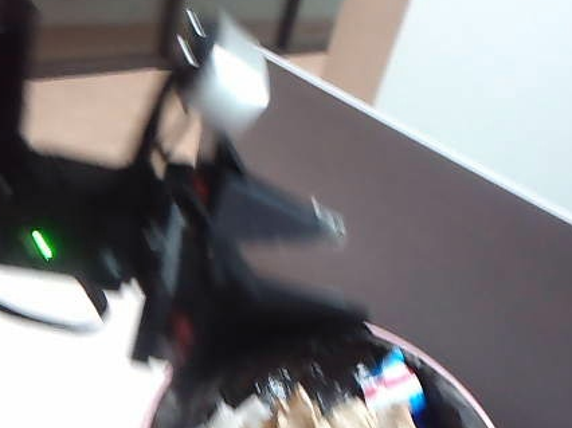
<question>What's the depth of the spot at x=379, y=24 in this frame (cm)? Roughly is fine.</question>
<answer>204</answer>
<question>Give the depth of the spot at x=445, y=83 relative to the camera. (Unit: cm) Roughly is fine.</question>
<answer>196</answer>
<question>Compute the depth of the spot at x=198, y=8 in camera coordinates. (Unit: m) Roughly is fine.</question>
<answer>3.74</answer>
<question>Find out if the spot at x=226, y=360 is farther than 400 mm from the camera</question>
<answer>No</answer>
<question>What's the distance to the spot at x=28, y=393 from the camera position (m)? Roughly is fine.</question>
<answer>0.68</answer>
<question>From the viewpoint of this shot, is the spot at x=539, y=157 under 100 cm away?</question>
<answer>No</answer>
